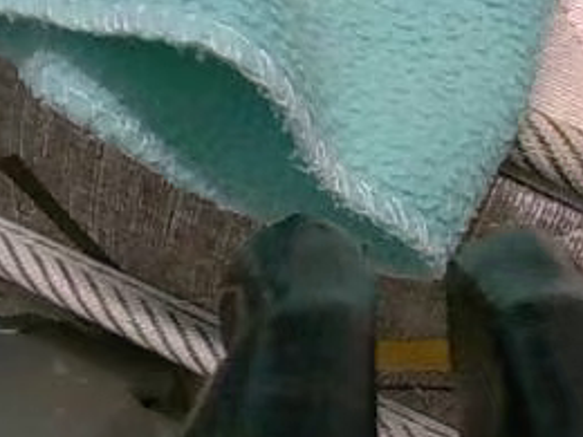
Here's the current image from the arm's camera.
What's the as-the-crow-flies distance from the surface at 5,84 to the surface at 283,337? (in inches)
4.4 inches

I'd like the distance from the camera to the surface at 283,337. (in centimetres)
7.5 centimetres

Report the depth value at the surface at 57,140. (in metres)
0.173 metres

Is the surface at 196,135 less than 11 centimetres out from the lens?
No

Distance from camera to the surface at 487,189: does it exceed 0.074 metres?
Yes

